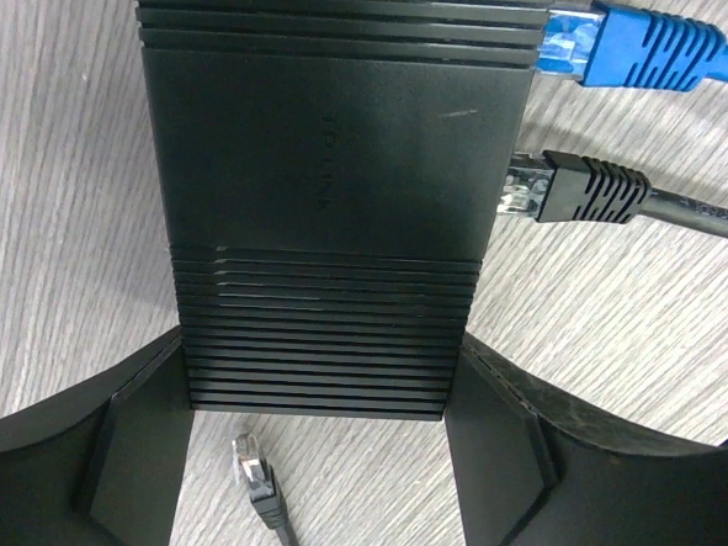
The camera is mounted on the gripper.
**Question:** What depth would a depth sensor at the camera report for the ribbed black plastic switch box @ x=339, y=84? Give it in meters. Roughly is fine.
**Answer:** 0.09

